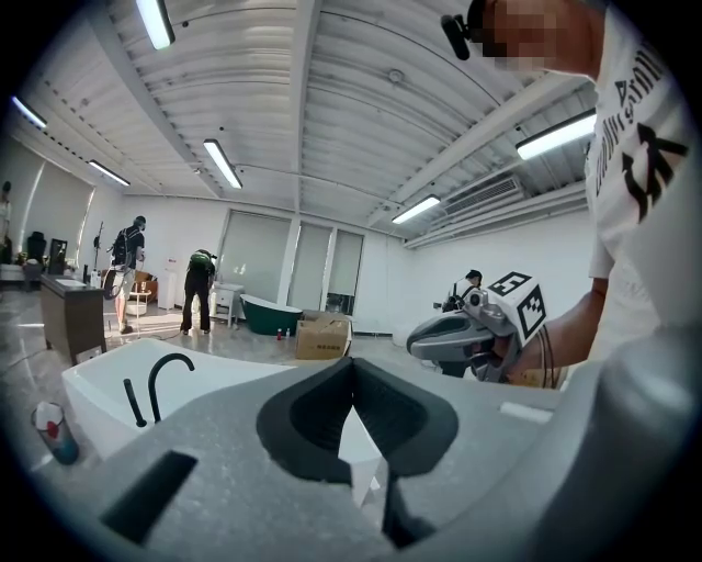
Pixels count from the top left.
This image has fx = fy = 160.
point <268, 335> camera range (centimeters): 293.6
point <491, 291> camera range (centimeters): 19.1
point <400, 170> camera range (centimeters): 213.9
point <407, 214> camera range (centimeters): 278.3
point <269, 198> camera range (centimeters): 341.1
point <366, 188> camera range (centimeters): 274.5
